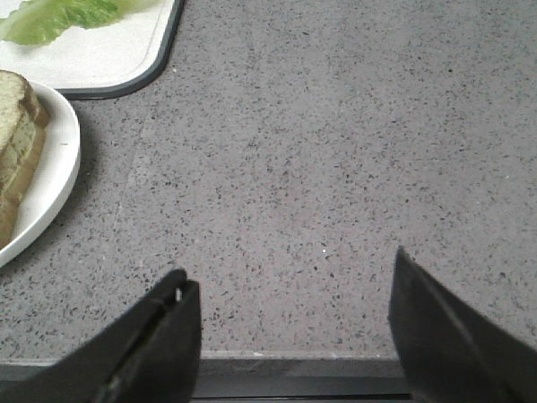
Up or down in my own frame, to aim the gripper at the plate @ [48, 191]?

Down.

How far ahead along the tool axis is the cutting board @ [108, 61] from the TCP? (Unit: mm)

Roughly 282 mm.

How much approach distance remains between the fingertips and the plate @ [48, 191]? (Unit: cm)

Roughly 16.8 cm.

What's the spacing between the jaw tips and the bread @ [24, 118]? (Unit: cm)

Roughly 25.6 cm.

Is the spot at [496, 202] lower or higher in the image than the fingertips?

Higher.

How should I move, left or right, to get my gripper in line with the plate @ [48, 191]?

Left.

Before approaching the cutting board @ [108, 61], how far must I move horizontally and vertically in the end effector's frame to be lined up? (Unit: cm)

Left: 15.1 cm, then up: 3.1 cm.

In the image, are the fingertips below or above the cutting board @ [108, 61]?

Below.

